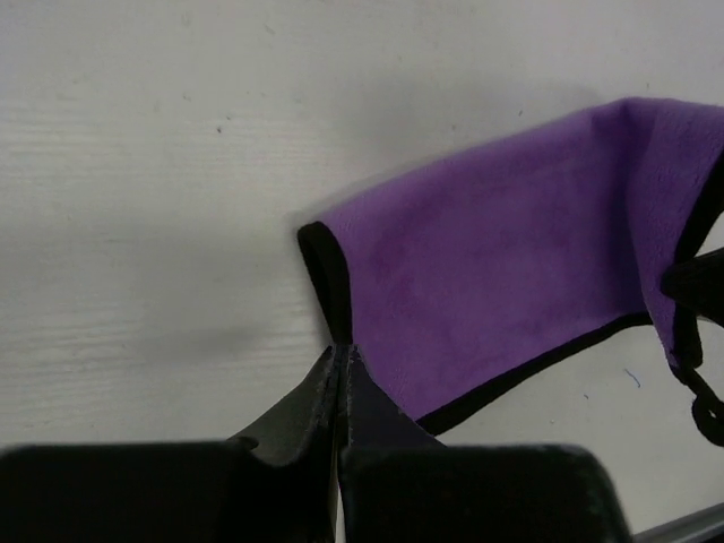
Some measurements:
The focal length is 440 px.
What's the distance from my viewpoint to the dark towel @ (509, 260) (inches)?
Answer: 10.0in or so.
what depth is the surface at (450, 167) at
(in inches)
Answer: Close to 9.1in.
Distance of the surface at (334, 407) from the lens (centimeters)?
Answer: About 9.0cm from the camera.
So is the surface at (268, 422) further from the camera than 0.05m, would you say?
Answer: yes
